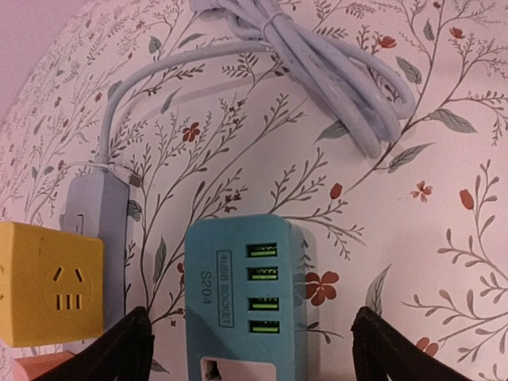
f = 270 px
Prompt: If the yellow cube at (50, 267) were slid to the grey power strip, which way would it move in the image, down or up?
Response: up

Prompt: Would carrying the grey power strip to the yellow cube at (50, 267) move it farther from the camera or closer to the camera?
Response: closer

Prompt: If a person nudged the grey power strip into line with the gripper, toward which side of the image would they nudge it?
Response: right

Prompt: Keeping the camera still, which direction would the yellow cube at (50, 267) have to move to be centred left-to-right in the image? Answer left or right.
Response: right

